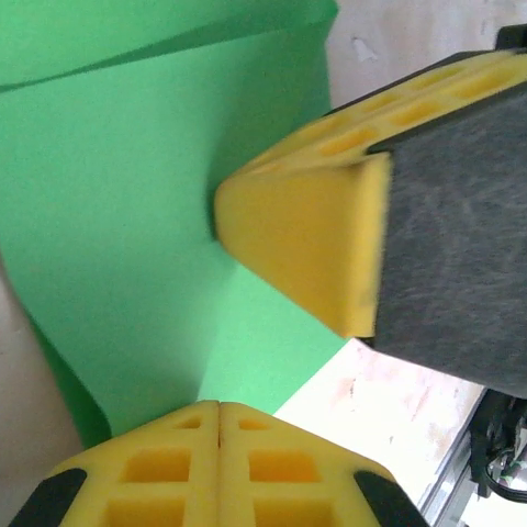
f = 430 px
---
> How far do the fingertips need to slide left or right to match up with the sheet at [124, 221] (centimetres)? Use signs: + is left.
1.8
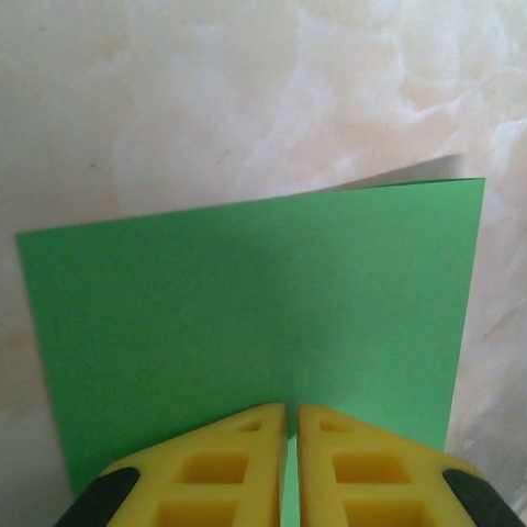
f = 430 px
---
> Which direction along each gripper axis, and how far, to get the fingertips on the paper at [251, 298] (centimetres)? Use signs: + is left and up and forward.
(0.7, 3.3, -0.1)
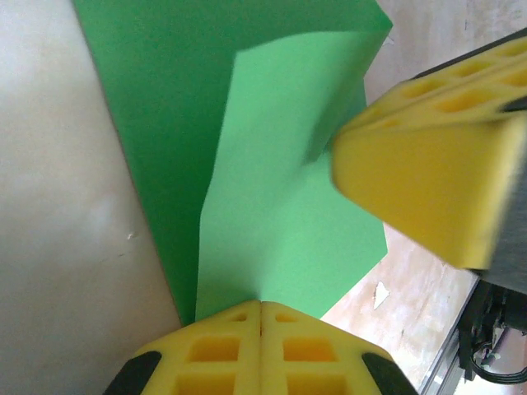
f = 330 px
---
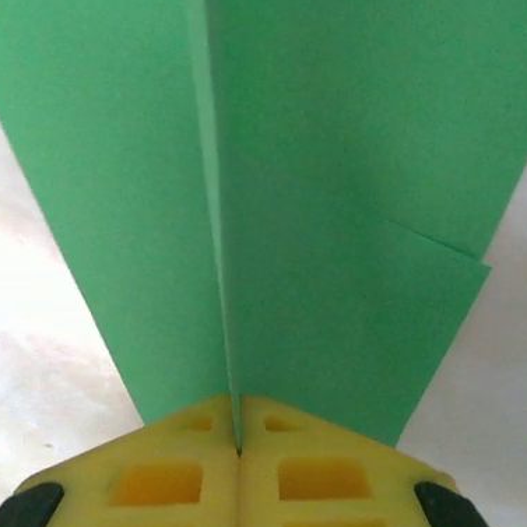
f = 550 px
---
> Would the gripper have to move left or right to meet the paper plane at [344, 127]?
right
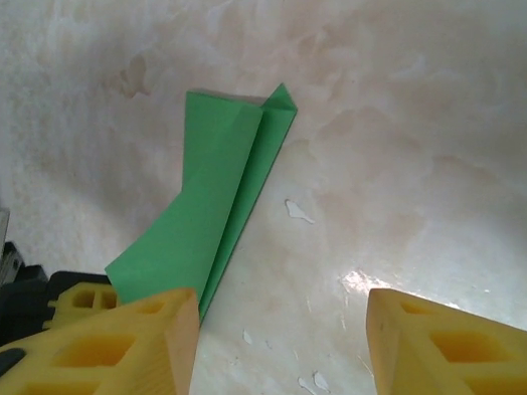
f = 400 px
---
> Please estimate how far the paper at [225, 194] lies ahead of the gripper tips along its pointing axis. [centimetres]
8.9
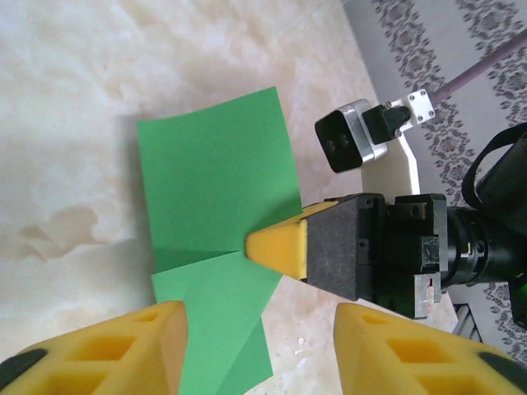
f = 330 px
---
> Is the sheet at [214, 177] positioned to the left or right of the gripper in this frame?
left
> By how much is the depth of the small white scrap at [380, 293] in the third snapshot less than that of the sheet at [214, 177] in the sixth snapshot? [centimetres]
3.8
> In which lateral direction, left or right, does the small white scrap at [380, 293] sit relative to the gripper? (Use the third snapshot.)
right
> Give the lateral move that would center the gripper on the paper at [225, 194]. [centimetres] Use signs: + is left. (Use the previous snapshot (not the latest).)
2.6
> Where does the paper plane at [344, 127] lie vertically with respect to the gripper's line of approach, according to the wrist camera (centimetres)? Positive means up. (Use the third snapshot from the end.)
4.5
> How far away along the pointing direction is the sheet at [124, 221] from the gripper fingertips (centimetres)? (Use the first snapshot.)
0.7
